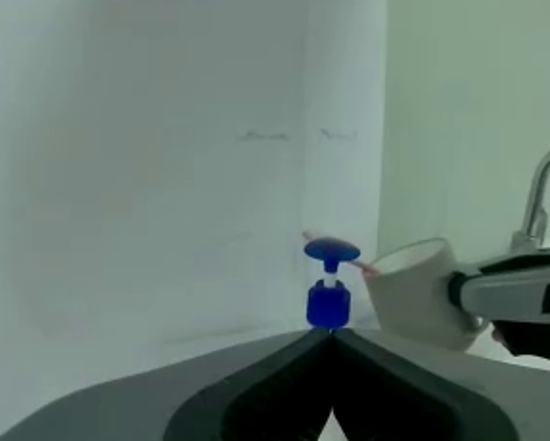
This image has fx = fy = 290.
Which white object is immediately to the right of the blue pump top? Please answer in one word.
Cup
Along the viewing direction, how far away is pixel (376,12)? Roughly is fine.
Somewhere near 260 mm.
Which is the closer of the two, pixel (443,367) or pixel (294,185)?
Pixel (443,367), it seems.
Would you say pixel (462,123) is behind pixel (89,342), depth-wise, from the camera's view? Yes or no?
Yes
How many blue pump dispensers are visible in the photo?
One pump dispenser
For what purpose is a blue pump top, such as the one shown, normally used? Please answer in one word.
Dispensing
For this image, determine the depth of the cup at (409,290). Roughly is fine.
Estimated at 190 mm.
